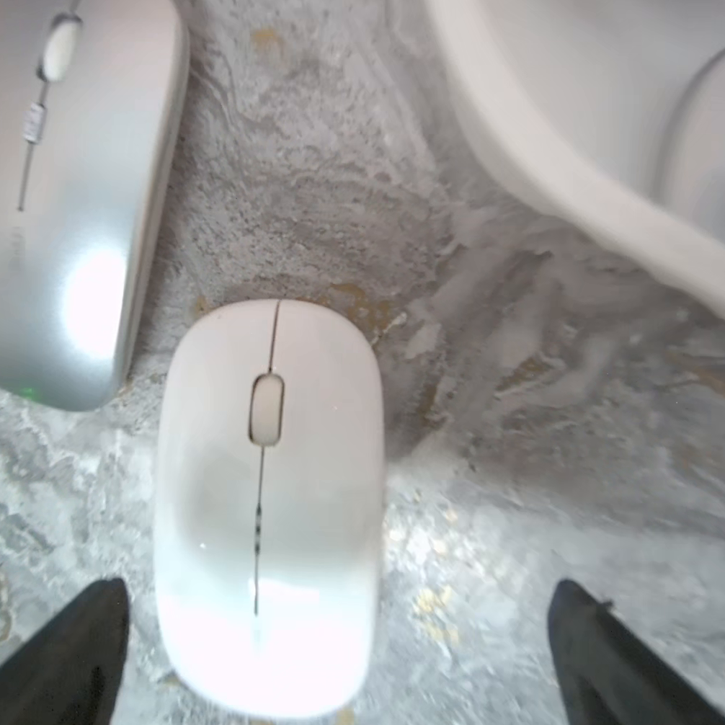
lateral correction for the pale grey mouse near (x=74, y=70): Left
lateral move to align with the white mouse near (x=272, y=424): 1.6 centimetres left
remaining stroke from fingertips to the pale grey mouse near (x=74, y=70): 6.2 centimetres
fingertip plane to the white mouse near (x=272, y=424): 2.9 centimetres
the white mouse near (x=272, y=424) vert. offset from the gripper axis, wrist cam: 1.9 centimetres up
